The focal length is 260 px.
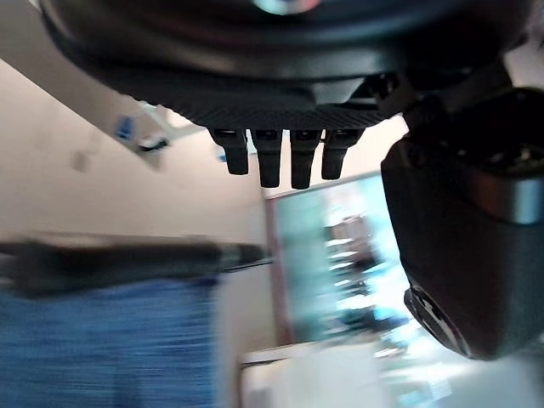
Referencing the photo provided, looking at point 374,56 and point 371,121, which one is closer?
point 374,56

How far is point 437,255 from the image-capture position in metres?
0.069

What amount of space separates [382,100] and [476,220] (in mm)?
34

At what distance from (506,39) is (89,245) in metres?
0.202

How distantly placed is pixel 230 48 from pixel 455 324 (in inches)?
3.48

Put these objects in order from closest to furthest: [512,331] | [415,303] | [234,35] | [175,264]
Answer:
[234,35], [512,331], [415,303], [175,264]

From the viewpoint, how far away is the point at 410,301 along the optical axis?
3.73 inches

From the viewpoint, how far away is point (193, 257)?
0.215 metres

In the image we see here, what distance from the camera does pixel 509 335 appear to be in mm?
63

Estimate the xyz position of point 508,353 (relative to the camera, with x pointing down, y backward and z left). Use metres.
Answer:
(0.037, -0.068, -0.060)

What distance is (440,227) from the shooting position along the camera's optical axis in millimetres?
63

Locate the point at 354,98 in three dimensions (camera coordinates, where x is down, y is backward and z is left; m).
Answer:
(-0.029, -0.065, -0.018)

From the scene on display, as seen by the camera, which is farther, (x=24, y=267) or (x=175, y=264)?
(x=175, y=264)

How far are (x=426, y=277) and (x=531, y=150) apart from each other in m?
0.043

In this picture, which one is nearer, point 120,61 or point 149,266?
point 120,61

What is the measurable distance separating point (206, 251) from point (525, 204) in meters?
0.218

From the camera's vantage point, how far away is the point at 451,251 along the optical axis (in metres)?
0.063

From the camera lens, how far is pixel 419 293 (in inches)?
3.33

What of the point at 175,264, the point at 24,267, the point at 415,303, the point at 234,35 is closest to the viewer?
the point at 234,35

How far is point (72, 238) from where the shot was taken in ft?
0.517

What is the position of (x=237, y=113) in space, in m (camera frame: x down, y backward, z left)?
(-0.027, -0.070, 0.013)

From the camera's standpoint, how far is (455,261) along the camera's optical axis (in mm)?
64

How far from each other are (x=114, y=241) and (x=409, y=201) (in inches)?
7.21
